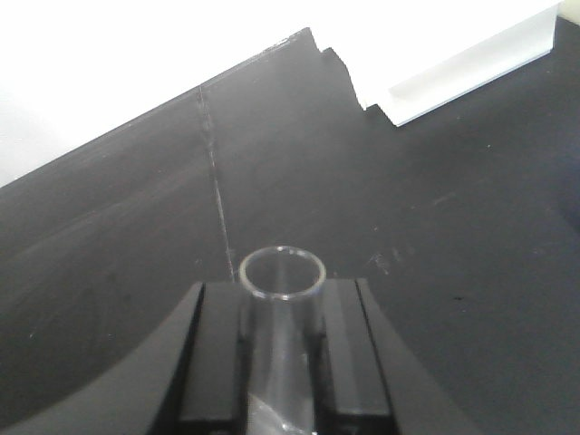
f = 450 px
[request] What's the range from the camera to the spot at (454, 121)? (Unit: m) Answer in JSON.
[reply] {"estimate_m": 0.349}
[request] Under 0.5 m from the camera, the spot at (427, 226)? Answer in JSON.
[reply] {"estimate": true}
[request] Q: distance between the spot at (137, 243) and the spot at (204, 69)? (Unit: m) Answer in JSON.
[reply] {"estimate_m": 0.258}
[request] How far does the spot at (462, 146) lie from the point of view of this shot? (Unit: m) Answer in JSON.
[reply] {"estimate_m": 0.328}
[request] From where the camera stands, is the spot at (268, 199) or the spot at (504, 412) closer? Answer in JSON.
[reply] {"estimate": "spot at (504, 412)"}
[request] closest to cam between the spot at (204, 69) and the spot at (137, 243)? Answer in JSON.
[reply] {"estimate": "spot at (137, 243)"}
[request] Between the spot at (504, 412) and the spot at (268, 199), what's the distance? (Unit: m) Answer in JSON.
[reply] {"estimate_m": 0.231}
